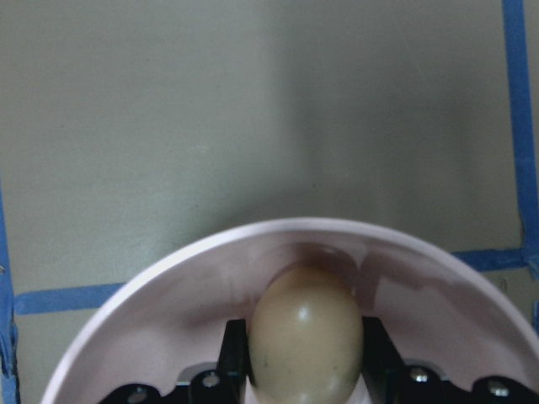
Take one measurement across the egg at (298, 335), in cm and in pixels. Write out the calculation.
Actual size ≈ 4.1 cm
Edge pixels: (248, 335), (362, 335)
Size in the image = 362 - 248 = 114 px
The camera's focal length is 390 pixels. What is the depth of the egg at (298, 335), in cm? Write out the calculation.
Depth = focal length · actual size / size in the image = 390 · 4.1 / 114 = 14.0 cm
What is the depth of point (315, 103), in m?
0.172
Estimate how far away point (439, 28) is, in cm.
17.4
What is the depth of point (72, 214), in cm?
16.9
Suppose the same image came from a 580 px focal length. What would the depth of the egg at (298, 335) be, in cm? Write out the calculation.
Depth = focal length · actual size / size in the image = 580 · 4.1 / 114 = 20.9 cm
